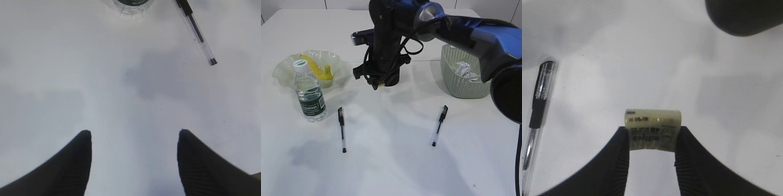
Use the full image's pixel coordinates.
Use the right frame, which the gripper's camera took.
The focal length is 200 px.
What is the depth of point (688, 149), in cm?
8.9
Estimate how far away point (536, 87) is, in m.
0.197
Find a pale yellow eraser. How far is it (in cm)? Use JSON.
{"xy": [652, 130], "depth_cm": 11.3}
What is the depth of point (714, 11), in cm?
19.1
